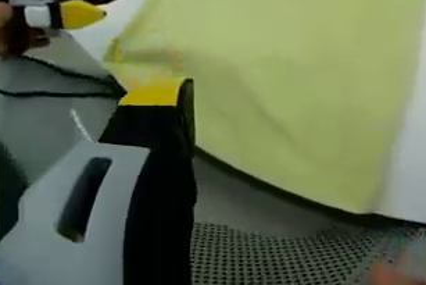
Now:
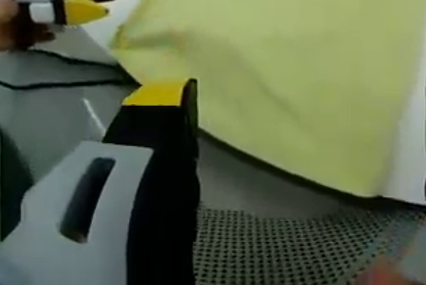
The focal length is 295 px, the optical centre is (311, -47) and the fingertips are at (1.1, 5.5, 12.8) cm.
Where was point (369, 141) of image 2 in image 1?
[362, 160]
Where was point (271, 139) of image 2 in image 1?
[266, 158]
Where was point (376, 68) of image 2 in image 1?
[371, 91]
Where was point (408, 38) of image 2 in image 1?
[403, 62]
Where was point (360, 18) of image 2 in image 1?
[356, 43]
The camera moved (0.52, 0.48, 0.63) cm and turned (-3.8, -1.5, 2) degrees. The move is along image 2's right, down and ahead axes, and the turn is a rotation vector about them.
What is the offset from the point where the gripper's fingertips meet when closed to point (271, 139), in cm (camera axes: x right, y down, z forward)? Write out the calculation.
In image 1: (266, 158)
Lens distortion: large, but it mostly cancels out here
Without the rotation = (266, 158) rotated by (3.8, 1.5, -2) degrees = (282, 131)
Shift in x = 282 − 271 = 11 px
Pixels from centre = 282 − 311 = -29 px
Depth = (focal length × move right − pixels from centre × move ahead) / shift = (295 × 0.52 − (-29) × 0.63) / 11 = (153.4 − (-18.27)) / 11 = 171.67 / 11 = 15.6 cm
Right of the camera ≈ -2.5 cm
Down from the camera ≈ 11.6 cm
Offset = (right, down, depth) − fingertips = (-2.5, 11.6, 15.6) − (1.1, 5.5, 12.8) = (-3.6, 6.1, 2.8) cm
Would the fingertips close on that exact spot? no
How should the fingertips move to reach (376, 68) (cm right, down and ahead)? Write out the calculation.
In image 1: (371, 91)
Lens distortion: too large to triangulate
Depth by eye ≈ 15.5 cm
Right of the camera ≈ 3.7 cm
Down from the camera ≈ 6.5 cm
Offset = (right, down, depth) − fingertips = (3.7, 6.5, 15.5) − (1.1, 5.5, 12.8) = (2.6, 1.0, 2.7) cm
Would the fingertips close on that exact spot? no
